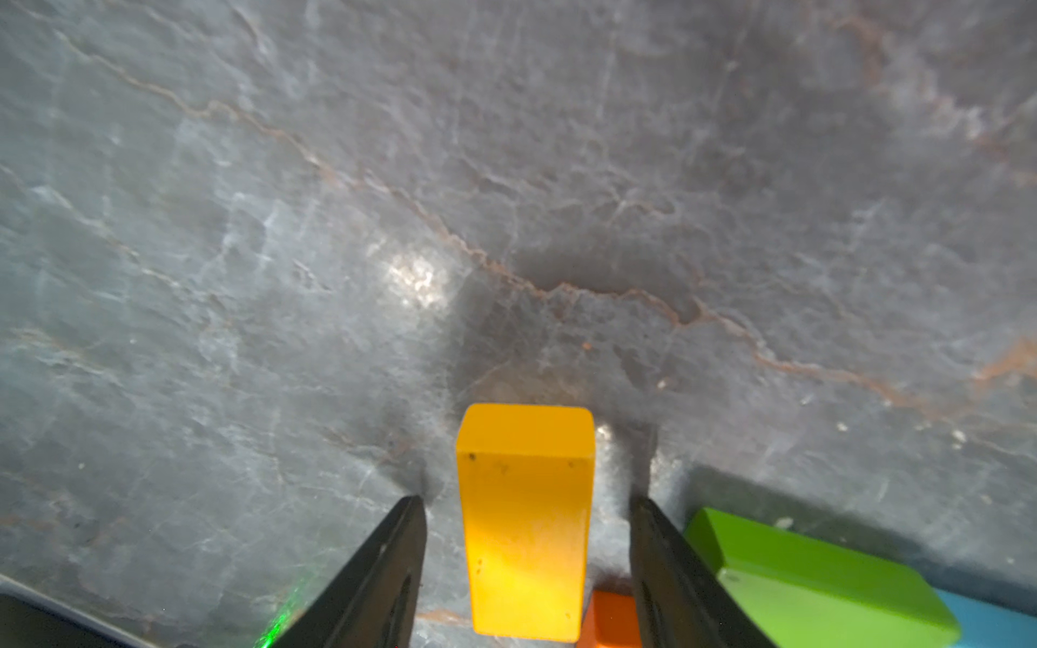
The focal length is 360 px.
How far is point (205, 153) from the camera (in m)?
0.070
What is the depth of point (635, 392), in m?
0.083
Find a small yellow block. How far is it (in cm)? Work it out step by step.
Position in the image: (525, 560)
Edges: (462, 518), (589, 525)
Apparent size = √((589 − 462)² + (525 − 518)²) = 127 px
Real size ≈ 2.8 cm
Depth = focal length × real size / apparent size = 360 × 2.8 / 127 = 7.9 cm
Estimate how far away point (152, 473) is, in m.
0.106
